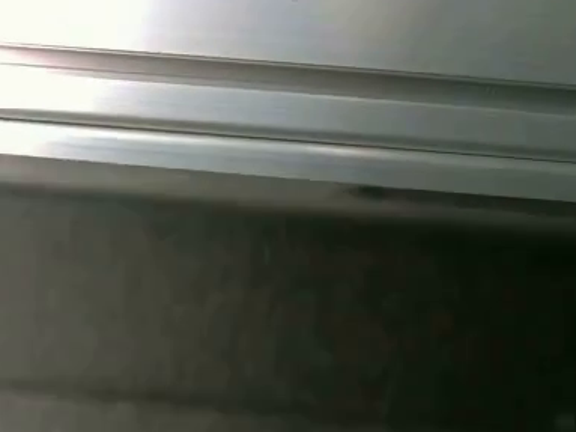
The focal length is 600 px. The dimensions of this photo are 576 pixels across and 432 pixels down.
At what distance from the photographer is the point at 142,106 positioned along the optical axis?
0.713ft

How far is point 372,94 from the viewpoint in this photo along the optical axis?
0.206 m

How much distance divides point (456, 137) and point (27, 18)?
15.5 centimetres

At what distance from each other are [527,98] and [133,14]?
0.139 m

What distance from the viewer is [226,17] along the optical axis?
0.204 m

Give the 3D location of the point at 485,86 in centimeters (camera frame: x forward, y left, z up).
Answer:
(19.6, -6.8, 4.4)

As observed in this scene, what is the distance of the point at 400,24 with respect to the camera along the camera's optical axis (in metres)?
0.196

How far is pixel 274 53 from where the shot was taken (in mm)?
203

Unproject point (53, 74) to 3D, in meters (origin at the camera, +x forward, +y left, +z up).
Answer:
(0.218, 0.083, 0.050)

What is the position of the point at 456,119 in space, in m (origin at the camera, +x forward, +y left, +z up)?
(0.204, -0.060, 0.034)

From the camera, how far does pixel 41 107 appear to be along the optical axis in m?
0.222

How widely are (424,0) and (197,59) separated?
3.17 inches

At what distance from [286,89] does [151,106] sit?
49 millimetres

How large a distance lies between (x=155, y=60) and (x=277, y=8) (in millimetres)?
46

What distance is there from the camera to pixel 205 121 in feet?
0.710

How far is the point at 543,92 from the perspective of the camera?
194 millimetres

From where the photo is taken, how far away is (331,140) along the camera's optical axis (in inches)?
8.35
